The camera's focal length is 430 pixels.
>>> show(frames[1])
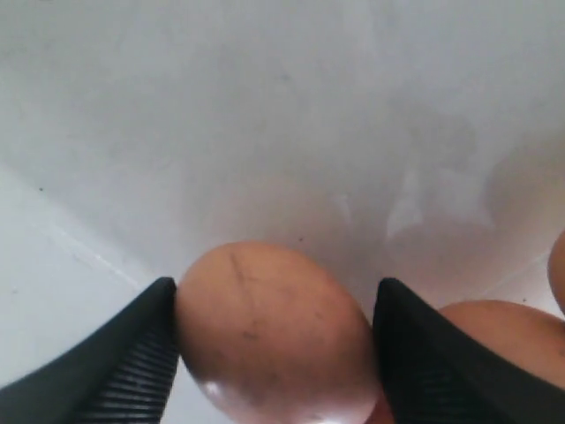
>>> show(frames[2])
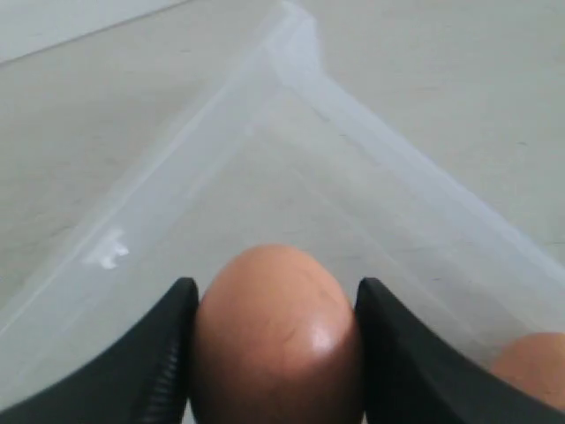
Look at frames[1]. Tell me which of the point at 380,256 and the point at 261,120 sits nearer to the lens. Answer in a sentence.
Looking at the point at 380,256 and the point at 261,120, what sits nearer the lens is the point at 261,120.
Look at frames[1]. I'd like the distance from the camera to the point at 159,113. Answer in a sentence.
The depth of the point at 159,113 is 0.117 meters.
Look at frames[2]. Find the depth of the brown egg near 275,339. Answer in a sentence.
The camera is separated from the brown egg near 275,339 by 0.088 meters.
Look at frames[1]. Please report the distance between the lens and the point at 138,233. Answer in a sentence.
In camera coordinates, the point at 138,233 has a depth of 0.135 meters.
